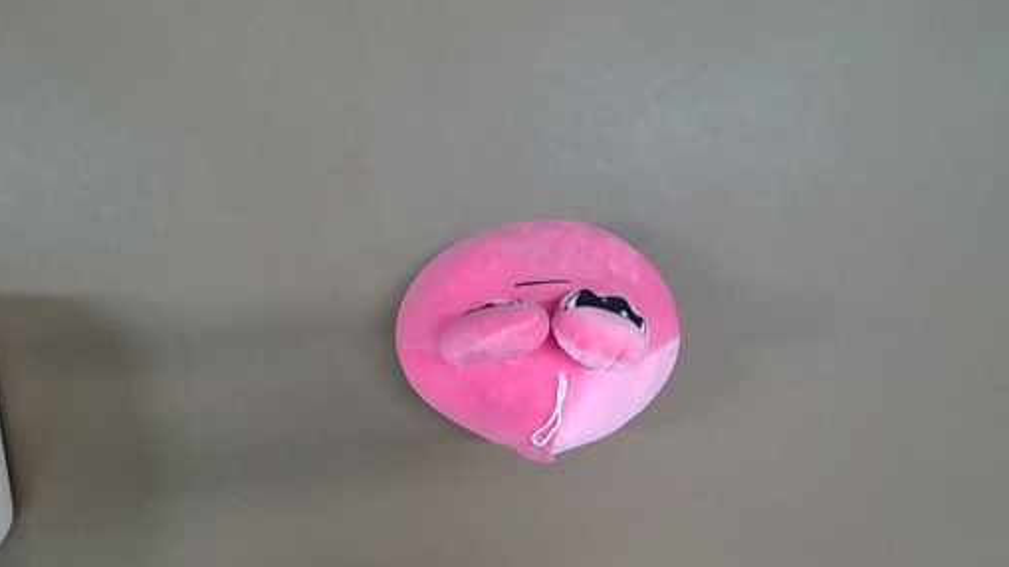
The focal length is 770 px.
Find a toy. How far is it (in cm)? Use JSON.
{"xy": [538, 340], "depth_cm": 42.0}
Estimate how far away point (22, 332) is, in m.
0.593
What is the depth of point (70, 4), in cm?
53.8
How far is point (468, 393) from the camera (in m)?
0.474
